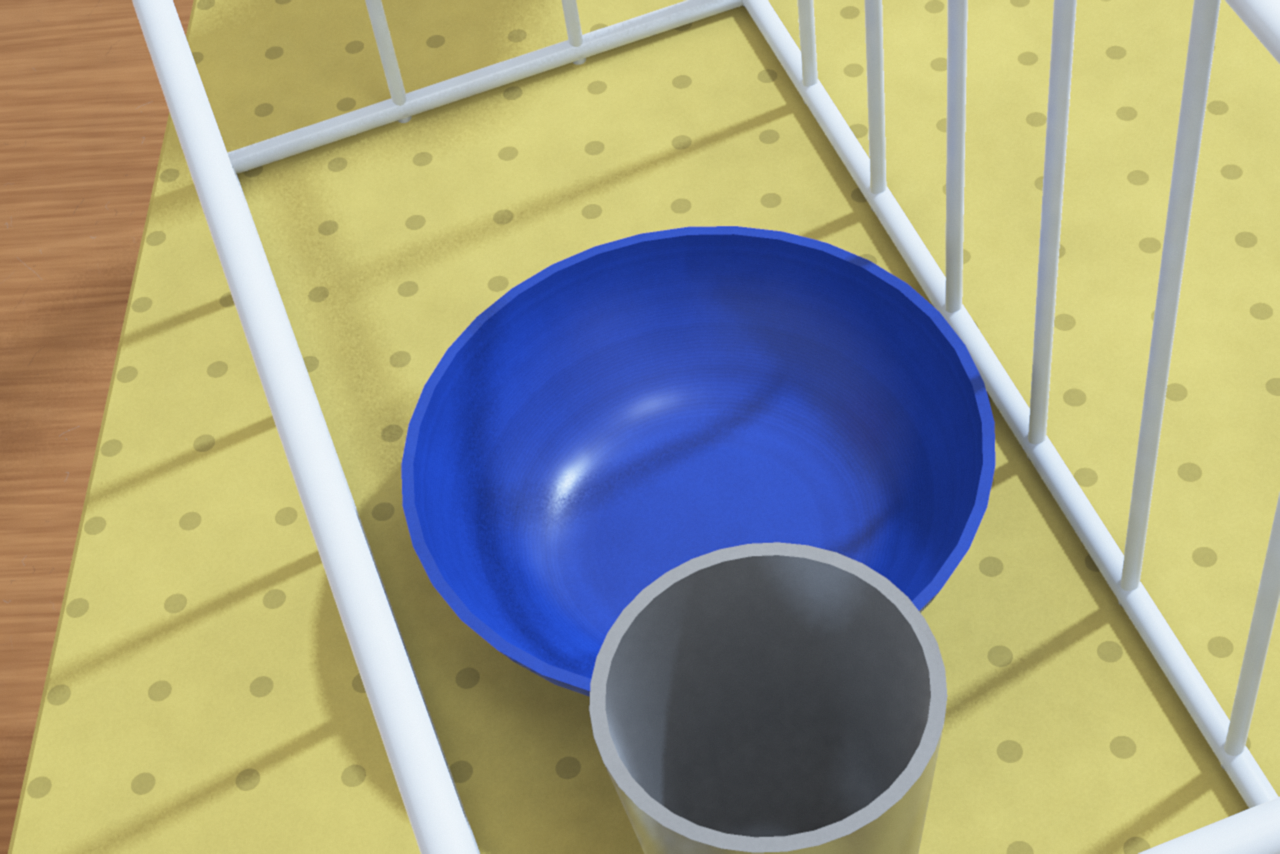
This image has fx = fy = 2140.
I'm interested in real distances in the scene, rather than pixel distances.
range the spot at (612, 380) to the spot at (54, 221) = 120 cm
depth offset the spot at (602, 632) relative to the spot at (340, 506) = 22 cm
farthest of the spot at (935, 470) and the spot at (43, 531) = the spot at (43, 531)
